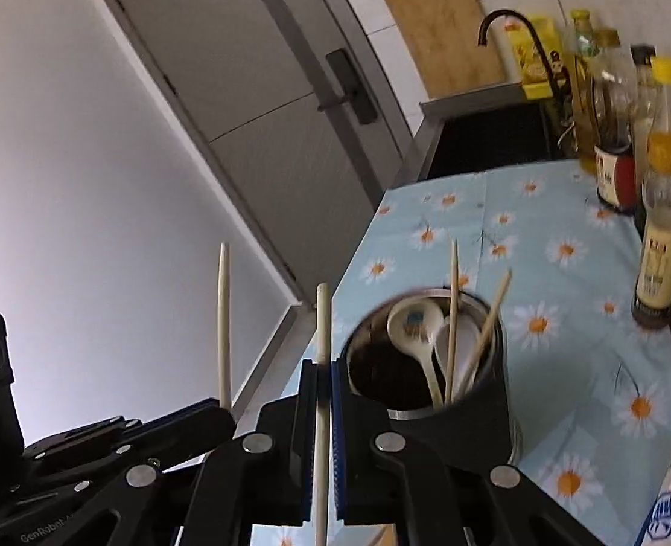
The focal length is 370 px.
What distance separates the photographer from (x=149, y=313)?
1.355 m

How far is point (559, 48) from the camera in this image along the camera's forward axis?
2.382 feet

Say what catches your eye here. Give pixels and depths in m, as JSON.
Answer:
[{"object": "black utensil cup", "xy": [452, 411], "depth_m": 0.182}, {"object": "sink", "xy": [488, 139], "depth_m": 0.814}]

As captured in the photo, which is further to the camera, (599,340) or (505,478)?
(599,340)

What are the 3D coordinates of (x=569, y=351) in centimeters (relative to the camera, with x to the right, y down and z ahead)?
(24.5, 7.9, 32.4)

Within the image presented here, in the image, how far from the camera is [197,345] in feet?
5.059

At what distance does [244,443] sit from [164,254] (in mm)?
1531

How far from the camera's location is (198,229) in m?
1.596

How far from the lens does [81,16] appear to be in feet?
3.350

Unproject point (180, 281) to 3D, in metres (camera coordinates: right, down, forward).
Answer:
(-0.666, 0.033, 1.496)

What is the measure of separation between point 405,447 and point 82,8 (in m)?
1.893

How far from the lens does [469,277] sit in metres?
0.477

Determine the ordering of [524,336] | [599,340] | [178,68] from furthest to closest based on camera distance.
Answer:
[178,68] > [524,336] > [599,340]

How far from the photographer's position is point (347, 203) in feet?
4.932

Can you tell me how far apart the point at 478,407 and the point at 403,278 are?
0.358 meters

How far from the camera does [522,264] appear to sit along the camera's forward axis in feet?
1.467

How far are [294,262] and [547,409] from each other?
1643mm

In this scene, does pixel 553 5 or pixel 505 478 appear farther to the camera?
pixel 553 5
